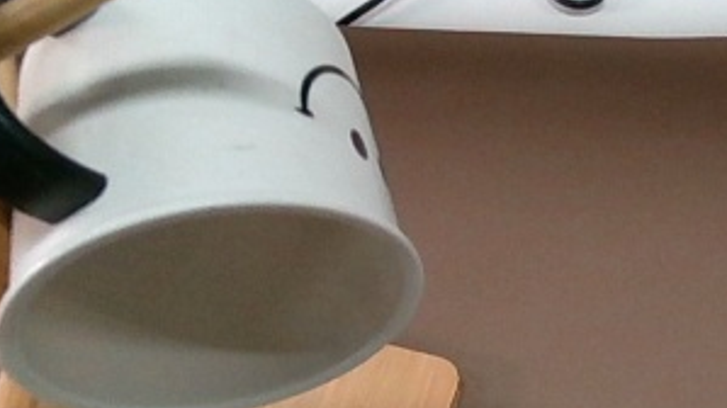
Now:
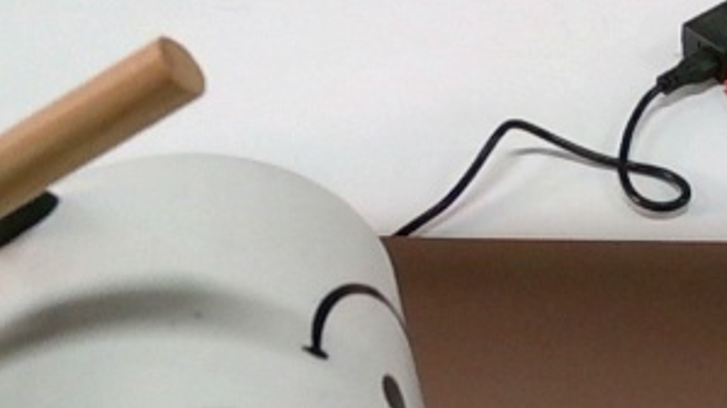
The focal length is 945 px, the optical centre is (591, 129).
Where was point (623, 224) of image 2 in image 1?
[544, 19]
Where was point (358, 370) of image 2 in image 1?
[334, 125]
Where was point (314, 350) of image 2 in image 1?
[303, 110]
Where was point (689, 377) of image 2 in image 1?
[594, 151]
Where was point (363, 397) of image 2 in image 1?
[339, 142]
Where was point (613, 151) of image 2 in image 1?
out of view
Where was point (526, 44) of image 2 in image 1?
out of view
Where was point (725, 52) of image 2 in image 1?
out of view
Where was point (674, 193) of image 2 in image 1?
out of view
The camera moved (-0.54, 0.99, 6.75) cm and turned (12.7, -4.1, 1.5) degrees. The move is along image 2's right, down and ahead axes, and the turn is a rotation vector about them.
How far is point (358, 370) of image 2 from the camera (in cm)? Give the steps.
Match in image 1: (334, 125)
Lens distortion: small
With the camera's turn undone = (334, 125) rotated by (-12.7, 4.1, -1.5) degrees = (403, 342)
Parallax in x = 403 - 358 = 45 px
Pixels from centre = 403 - 591 = -188 px
Depth = (focal length * move right - pixels from centre * move ahead) / parallax = (945 * (-0.54) - (-188) * 6.75) / 45 = (-510.3 - (-1269)) / 45 = 758.7 / 45 = 16.9 cm
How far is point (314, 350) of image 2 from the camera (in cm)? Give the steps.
Match in image 1: (303, 110)
Lens distortion: small
With the camera's turn undone = (303, 110) rotated by (-12.7, 4.1, -1.5) degrees = (373, 327)
Parallax in x = 373 - 314 = 59 px
Pixels from centre = 373 - 591 = -218 px
Depth = (focal length * move right - pixels from centre * move ahead) / parallax = (945 * (-0.54) - (-218) * 6.75) / 59 = (-510.3 - (-1471.5)) / 59 = 961.2 / 59 = 16.3 cm
